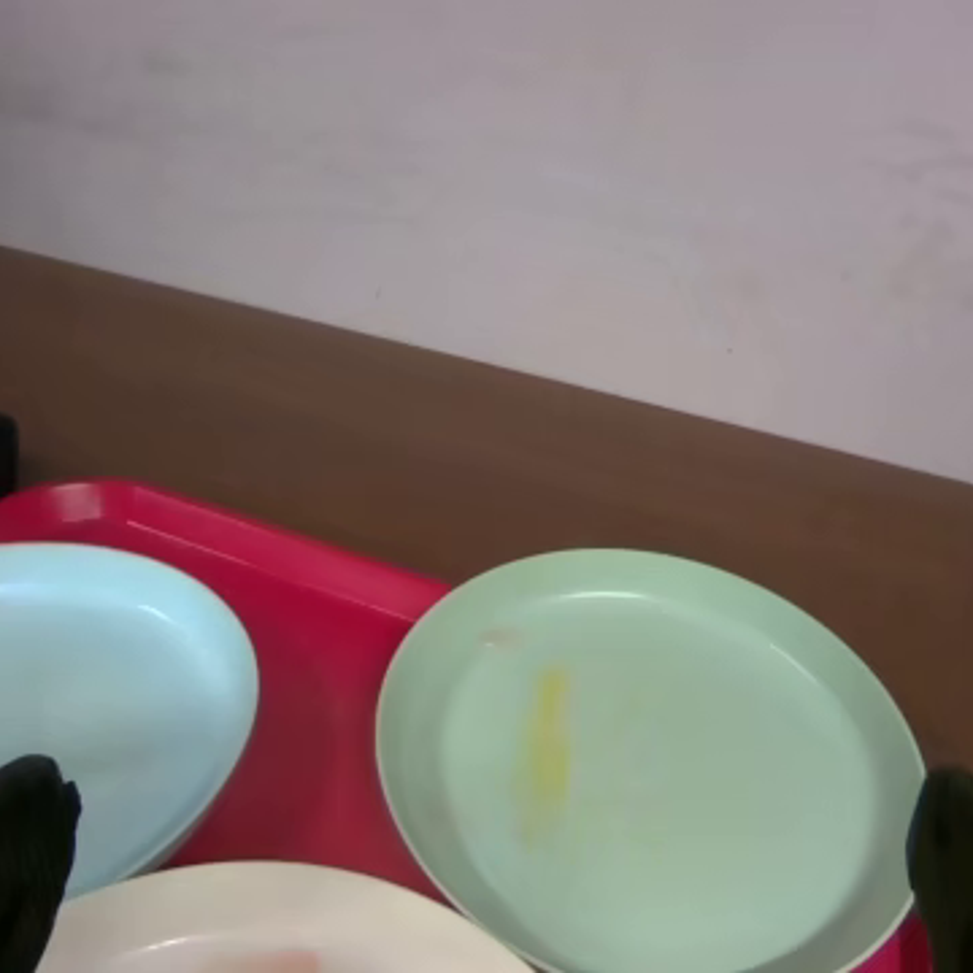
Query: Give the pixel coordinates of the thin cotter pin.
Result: This photo doesn't show any thin cotter pin.
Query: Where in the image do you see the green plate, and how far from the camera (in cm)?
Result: <682, 744>, 31.6 centimeters
